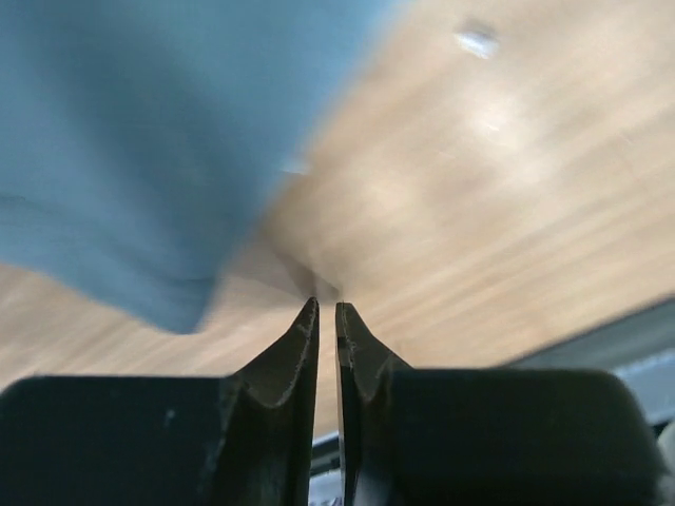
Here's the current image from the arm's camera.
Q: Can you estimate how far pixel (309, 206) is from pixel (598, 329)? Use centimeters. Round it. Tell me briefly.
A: As the crow flies, pixel (598, 329) to pixel (309, 206) is 22 centimetres.
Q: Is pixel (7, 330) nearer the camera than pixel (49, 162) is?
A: No
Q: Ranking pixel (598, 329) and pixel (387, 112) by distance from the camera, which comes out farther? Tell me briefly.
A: Between pixel (598, 329) and pixel (387, 112), the more distant from the lens is pixel (598, 329).
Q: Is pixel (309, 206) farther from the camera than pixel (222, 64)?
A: Yes
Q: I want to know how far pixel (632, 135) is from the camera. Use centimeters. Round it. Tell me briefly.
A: Relative to the camera, pixel (632, 135) sits at a depth of 11 centimetres.
